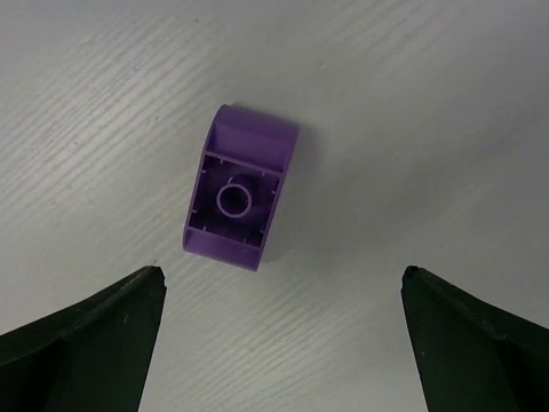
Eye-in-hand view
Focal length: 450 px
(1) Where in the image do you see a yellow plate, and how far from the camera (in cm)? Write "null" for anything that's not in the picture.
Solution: null
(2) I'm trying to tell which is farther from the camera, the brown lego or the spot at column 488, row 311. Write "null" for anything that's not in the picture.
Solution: null
